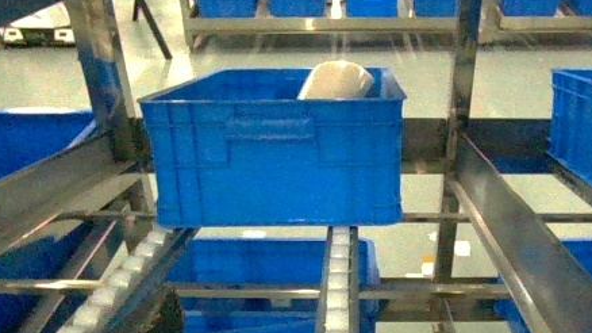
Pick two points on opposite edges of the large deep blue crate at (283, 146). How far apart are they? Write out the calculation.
Actual span ≈ 29.7 cm
Endpoints: (154, 149), (400, 145)
Apparent span = sqrt((400 - 154)^2 + (149 - 145)^2) = 246 px
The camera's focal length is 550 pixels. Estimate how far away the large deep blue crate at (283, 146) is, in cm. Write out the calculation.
Depth = focal length * actual span / apparent span = 550 * 29.7 / 246 = 66.4 cm
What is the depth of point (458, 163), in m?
1.024
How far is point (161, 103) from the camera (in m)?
0.635
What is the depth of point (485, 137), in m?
1.084
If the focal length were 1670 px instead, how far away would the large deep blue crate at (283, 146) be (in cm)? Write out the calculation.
Depth = focal length * actual span / apparent span = 1670 * 29.7 / 246 = 201.6 cm
